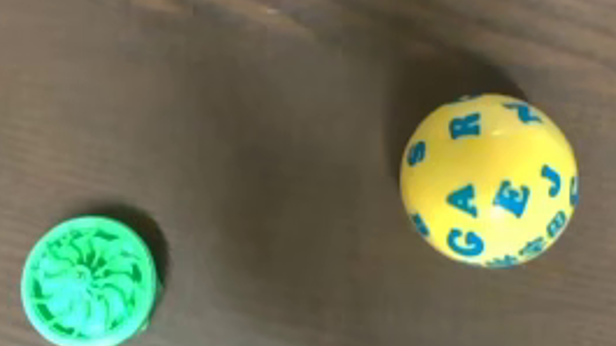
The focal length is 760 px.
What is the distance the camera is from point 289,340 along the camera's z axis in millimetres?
306

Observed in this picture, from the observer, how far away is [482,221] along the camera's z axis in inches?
10.42

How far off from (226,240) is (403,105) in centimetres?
9.8

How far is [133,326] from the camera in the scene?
0.285 m

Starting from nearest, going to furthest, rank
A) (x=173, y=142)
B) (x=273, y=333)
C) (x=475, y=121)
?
1. (x=475, y=121)
2. (x=273, y=333)
3. (x=173, y=142)

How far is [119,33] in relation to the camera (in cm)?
34.0

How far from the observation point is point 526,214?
264 millimetres

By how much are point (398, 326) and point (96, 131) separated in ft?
0.504

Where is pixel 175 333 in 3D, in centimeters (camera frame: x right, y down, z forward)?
(-5.4, 6.6, 30.5)

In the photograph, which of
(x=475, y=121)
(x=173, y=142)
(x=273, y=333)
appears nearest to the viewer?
(x=475, y=121)

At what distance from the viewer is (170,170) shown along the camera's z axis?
12.74 inches

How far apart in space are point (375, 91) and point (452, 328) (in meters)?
0.107

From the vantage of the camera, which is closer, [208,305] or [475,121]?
[475,121]

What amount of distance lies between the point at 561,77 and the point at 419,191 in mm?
109

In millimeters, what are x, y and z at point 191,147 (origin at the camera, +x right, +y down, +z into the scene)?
(-51, -11, 327)

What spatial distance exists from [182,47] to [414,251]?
137mm

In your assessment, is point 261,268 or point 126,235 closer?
point 126,235

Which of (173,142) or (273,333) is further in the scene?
(173,142)

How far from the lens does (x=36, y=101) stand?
330 millimetres

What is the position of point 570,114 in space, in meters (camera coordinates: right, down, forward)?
(0.115, -0.025, 0.337)

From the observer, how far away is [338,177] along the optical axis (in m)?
0.326

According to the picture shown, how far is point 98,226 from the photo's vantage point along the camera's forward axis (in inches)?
11.48

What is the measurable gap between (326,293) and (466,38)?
0.132 metres
